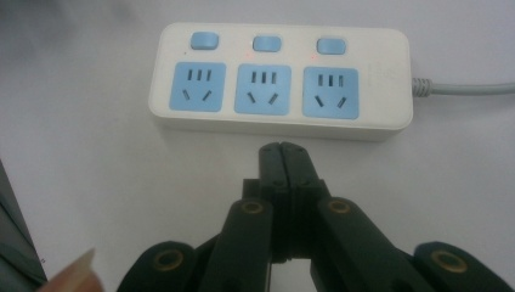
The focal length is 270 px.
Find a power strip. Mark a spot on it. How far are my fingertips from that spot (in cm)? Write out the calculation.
Where the fingertips would meet: pixel (277, 161), depth ~ 11.2 cm
Power strip: pixel (307, 82), depth ~ 16.6 cm
Forward = object depth - fingertip depth = 16.6 - 11.2 = 5.4 cm
Right of the fingertips ~ 2.3 cm
Down from the fingertips ~ -4.6 cm
Straight-line distance = sqrt(forward**2 + right**2 + down**2) = sqrt(5.4**2 + 2.3**2 + (-4.6)**2) = 7.5 cm
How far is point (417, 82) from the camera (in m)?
0.172
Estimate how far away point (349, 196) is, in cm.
17.8
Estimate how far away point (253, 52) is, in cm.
17.3
